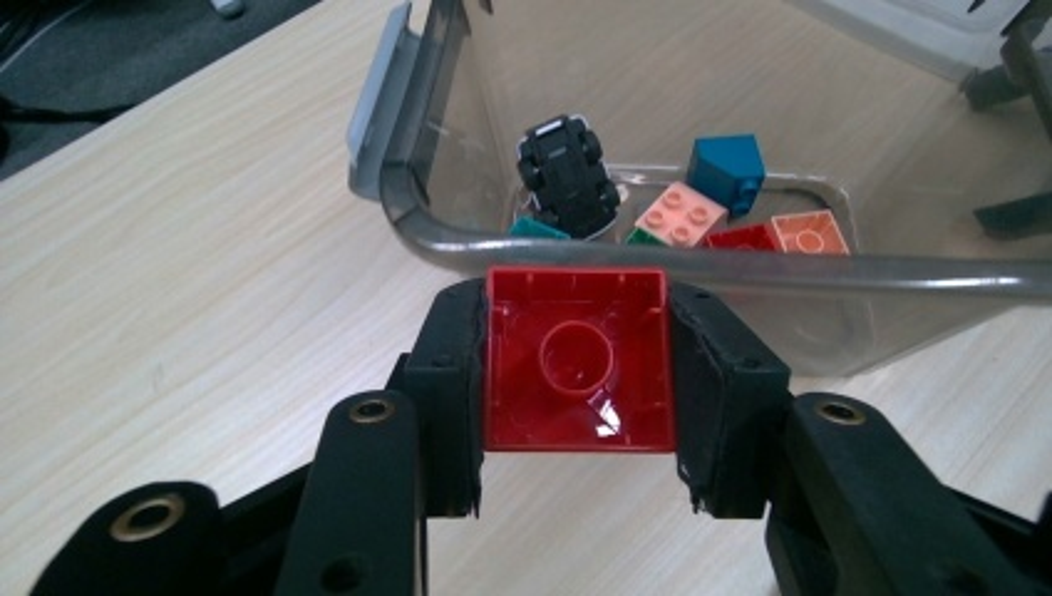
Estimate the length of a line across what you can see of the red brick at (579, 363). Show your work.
True size ≈ 3.5 cm
Edges: (579, 271), (579, 450)
Size in the image = 450 − 271 = 179 px
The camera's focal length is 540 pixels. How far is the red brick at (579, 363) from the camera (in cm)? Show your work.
Depth = focal length × true size ÷ size in the image = 540 × 3.5 ÷ 179 = 10.6 cm
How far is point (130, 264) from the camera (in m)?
0.330
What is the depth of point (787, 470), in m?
0.073
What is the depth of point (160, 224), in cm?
34.3
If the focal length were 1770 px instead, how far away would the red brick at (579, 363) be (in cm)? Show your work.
Depth = focal length × true size ÷ size in the image = 1770 × 3.5 ÷ 179 = 34.6 cm
